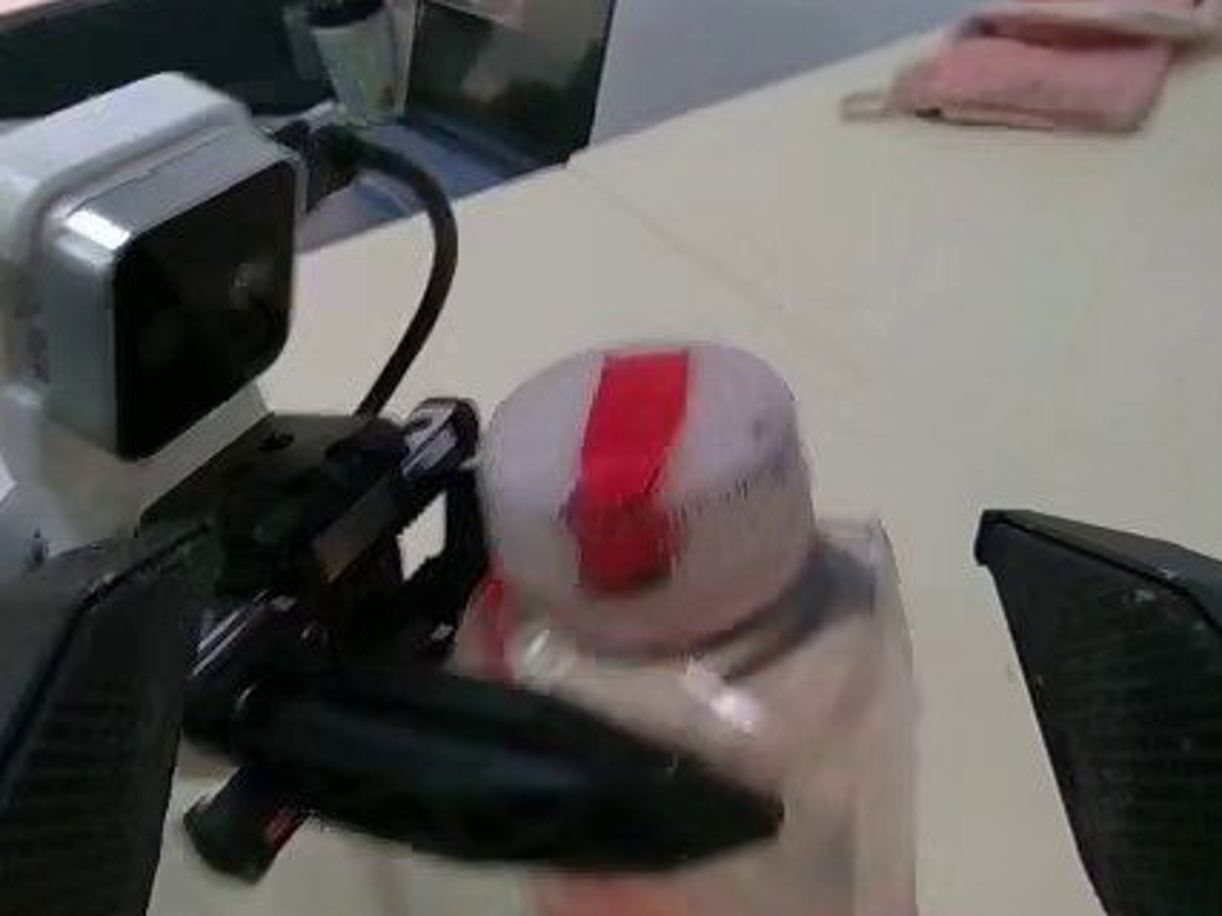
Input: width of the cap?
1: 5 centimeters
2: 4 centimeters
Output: 2
